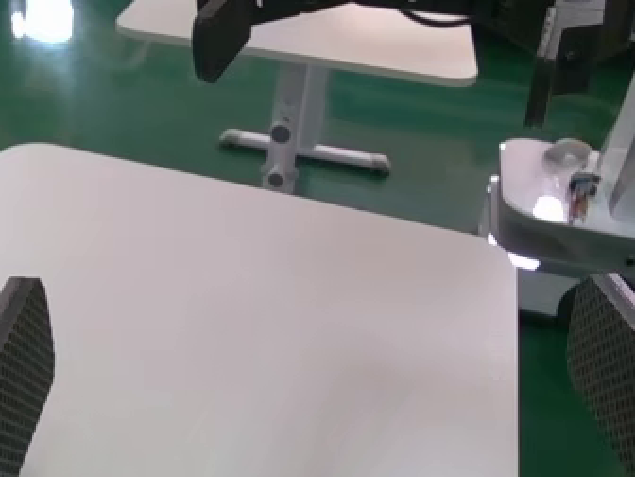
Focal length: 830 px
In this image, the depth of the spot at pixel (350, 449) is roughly 65.1 cm.
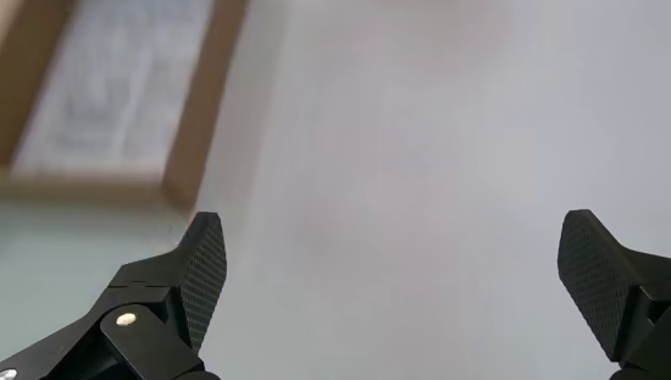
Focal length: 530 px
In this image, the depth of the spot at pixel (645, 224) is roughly 34.0 cm.
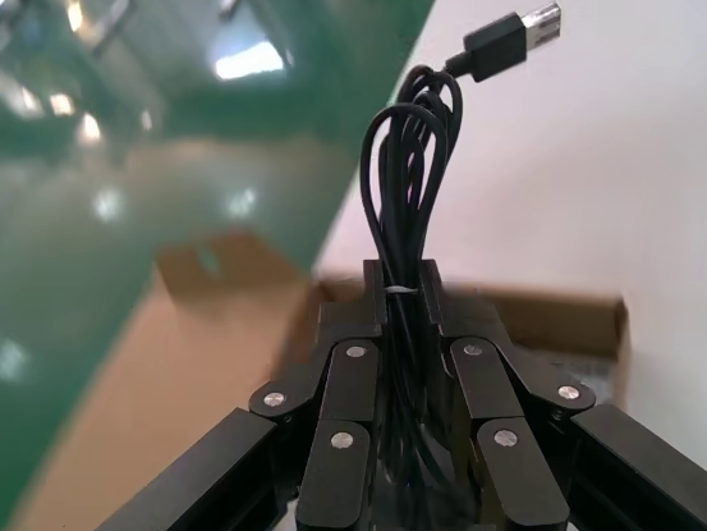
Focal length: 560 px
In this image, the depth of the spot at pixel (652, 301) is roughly 33.5 cm.
